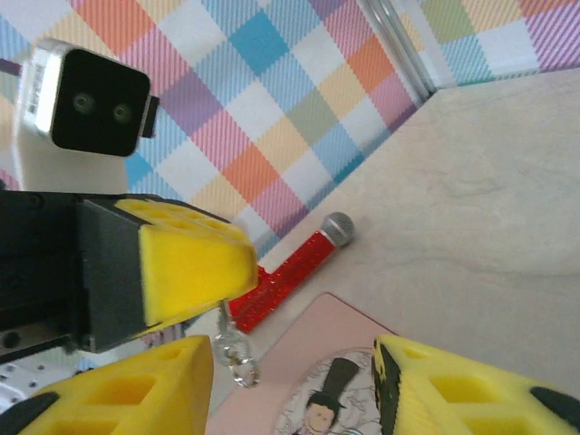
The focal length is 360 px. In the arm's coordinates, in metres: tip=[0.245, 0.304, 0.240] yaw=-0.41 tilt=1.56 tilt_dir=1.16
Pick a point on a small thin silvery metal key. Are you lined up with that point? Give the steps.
Small thin silvery metal key: at (232, 349)
Where the gripper would land, going straight down: below the picture
Error right in the picture ~ -0.035 m
Error up in the picture ~ 0.031 m
Picture right, in the arm's axes = (cos(yaw), sin(yaw)) = (cos(-0.41), sin(-0.41)) = (0.917, -0.399)
Picture up, in the arm's axes = (-sin(yaw), cos(yaw)) = (0.399, 0.917)
Move = error right * picture right + error up * picture up = -0.035 * (0.917, -0.399) + 0.031 * (0.399, 0.917) = (-0.020, 0.042) m
Target = tip + move = (0.245, 0.304) + (-0.020, 0.042) = (0.225, 0.346) m
Distance to move = sqrt((-0.020)**2 + 0.042**2) = 0.047 m
Lined up (within 0.02 m)? 0.047 >= 0.02, so no
